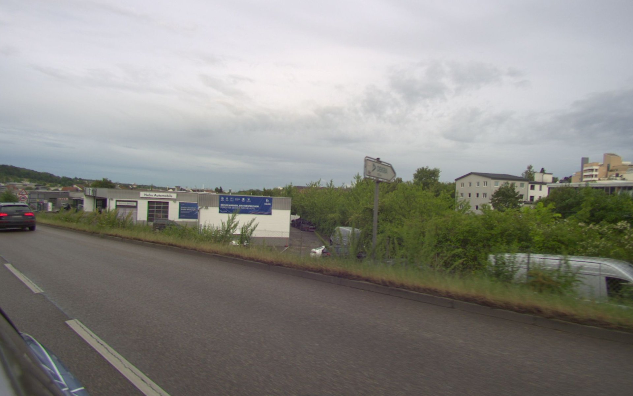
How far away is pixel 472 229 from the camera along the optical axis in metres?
18.4

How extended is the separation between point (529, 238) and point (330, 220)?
114 ft

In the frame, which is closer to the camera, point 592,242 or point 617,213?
point 592,242

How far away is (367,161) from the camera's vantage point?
22.0ft

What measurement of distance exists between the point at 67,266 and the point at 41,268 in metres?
0.57

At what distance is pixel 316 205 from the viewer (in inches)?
2383

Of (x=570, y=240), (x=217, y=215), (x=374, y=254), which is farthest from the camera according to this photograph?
(x=217, y=215)

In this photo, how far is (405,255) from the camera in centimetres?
2503

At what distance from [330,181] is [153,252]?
5540 cm

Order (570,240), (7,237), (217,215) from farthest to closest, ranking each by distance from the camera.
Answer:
(217,215)
(7,237)
(570,240)

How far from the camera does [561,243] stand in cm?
1439

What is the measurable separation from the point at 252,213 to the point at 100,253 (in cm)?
2750

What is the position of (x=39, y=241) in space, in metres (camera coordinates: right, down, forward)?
(-11.65, 1.86, 14.07)

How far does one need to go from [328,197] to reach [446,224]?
106 ft

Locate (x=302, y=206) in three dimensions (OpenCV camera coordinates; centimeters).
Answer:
(-173, 179, 6387)

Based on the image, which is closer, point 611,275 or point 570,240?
point 611,275

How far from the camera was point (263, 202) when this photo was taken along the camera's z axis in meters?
38.1

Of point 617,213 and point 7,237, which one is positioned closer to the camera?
point 7,237

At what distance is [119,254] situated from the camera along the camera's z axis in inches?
392

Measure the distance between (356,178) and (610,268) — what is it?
112 ft

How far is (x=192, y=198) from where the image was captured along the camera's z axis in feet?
173

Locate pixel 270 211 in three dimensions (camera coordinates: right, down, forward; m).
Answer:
(-4.82, 1.67, 38.27)

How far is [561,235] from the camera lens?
47.3 ft
